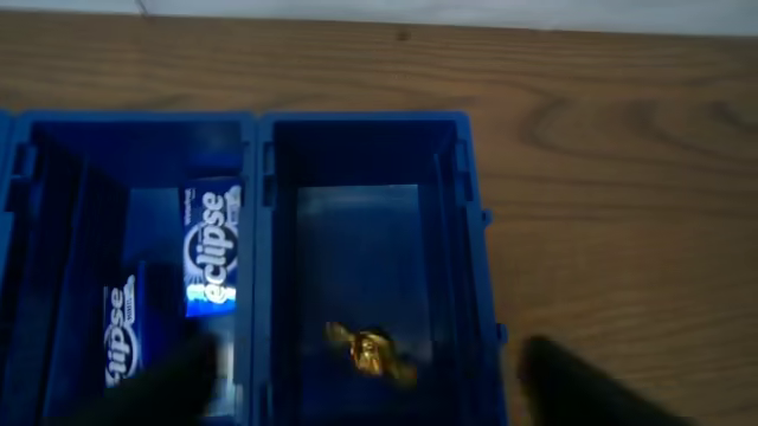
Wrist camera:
How close are the fingertips to the gold candy at column 372, row 352, distance-wise? Tell me briefly.
My estimate: 4.8 in.
